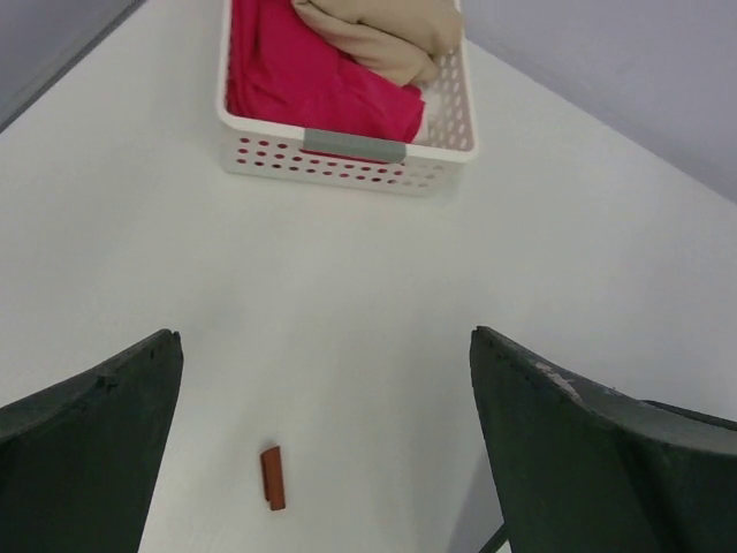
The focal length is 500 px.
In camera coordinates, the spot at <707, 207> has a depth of 58.7 cm.
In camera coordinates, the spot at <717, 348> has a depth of 51.5 cm.
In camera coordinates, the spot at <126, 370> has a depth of 10.5 cm.
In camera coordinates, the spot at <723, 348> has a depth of 51.7 cm.
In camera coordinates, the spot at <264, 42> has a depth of 39.2 cm.
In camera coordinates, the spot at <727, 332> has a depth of 52.7 cm.
